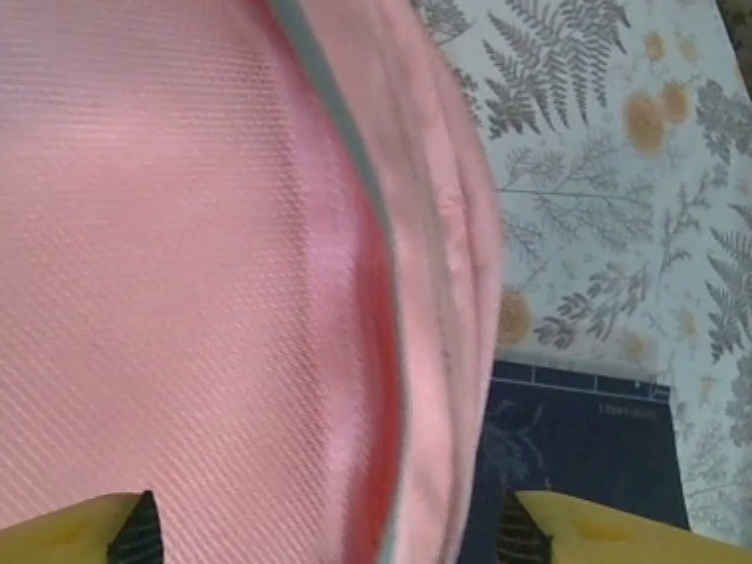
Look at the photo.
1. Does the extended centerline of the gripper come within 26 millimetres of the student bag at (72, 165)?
no
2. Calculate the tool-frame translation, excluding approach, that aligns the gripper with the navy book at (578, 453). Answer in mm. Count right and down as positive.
+132, +197
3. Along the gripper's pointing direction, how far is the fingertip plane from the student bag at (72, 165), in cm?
9.4
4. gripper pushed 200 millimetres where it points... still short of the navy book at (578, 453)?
yes
